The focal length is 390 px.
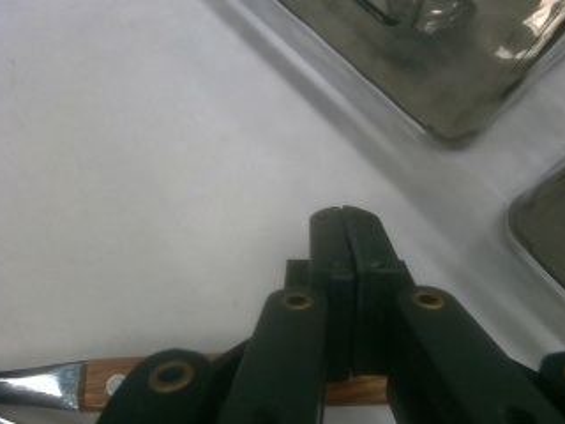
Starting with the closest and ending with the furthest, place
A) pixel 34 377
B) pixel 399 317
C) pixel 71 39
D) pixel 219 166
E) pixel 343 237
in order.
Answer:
pixel 399 317, pixel 343 237, pixel 34 377, pixel 219 166, pixel 71 39

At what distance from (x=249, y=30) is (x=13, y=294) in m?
0.13

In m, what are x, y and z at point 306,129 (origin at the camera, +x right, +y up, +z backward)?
(0.009, 0.030, -0.141)

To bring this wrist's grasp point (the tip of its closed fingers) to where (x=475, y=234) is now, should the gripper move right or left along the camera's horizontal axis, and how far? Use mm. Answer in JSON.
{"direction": "right", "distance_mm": 49}

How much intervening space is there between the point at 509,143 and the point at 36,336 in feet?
0.56

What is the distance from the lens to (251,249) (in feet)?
0.42

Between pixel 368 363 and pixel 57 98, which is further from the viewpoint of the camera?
pixel 57 98

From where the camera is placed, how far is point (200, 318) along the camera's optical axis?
4.77 inches

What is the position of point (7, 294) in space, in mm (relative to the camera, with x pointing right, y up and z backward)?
(-87, -26, -127)

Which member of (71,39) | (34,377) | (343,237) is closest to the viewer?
(343,237)

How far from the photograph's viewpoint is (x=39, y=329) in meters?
0.12

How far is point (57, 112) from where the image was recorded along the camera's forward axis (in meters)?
0.15

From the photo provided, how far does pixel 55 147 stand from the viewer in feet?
0.47

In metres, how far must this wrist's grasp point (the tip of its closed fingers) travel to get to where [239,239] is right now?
0.04

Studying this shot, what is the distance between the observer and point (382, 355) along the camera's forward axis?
0.08m

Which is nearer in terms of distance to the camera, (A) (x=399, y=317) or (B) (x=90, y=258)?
(A) (x=399, y=317)

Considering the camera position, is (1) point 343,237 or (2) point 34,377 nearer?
(1) point 343,237

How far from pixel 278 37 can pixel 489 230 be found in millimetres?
109

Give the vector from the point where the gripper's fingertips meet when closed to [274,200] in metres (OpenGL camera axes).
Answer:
(-0.019, 0.010, -0.021)

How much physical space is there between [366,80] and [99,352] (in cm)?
13.1

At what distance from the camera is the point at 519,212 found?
0.12 metres

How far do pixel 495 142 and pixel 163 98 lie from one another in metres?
0.12

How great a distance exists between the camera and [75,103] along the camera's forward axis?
15.0 centimetres

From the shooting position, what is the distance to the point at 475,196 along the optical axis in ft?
0.42

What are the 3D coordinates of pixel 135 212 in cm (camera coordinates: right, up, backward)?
(-5.0, 0.0, -13.4)

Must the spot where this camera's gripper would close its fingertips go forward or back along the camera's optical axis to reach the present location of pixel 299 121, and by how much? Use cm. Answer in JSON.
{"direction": "forward", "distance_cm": 3.1}
